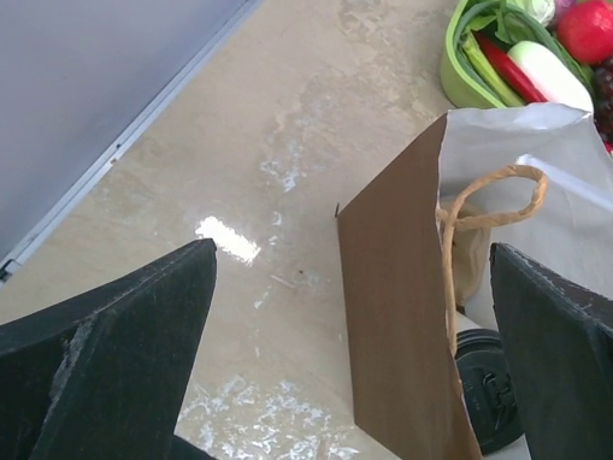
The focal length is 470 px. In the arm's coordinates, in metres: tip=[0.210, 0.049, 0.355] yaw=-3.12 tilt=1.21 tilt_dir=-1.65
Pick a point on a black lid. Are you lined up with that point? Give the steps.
Black lid: at (488, 394)
Where the gripper would land, going straight down: (274, 318)
Offset right in the picture: about 0.139 m
Offset up in the picture: about -0.059 m
Picture right, in the arm's axes = (cos(yaw), sin(yaw)) = (cos(-3.12), sin(-3.12)) = (-1.000, -0.022)
Picture up, in the arm's axes = (-sin(yaw), cos(yaw)) = (0.022, -1.000)
Move = offset right * picture right + offset up * picture up = 0.139 * (-1.000, -0.022) + (-0.059) * (0.022, -1.000) = (-0.140, 0.056) m
Goal = tip + move = (0.210, 0.049) + (-0.140, 0.056) = (0.070, 0.105) m
Distance to move = sqrt((-0.140)^2 + 0.056^2) = 0.151 m
Lined up (within 0.02 m)? 0.151 >= 0.02, so no
